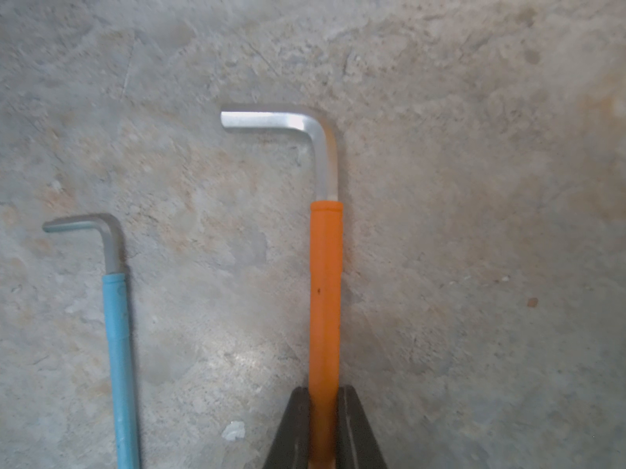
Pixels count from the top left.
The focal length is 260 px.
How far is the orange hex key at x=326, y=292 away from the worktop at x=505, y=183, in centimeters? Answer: About 7.4 centimeters
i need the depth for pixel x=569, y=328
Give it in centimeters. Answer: About 8.7 centimeters
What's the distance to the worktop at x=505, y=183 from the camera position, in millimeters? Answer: About 91 millimeters
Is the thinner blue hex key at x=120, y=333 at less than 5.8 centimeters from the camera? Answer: No
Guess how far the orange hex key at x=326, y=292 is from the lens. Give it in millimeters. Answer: About 99 millimeters
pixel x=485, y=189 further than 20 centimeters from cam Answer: No
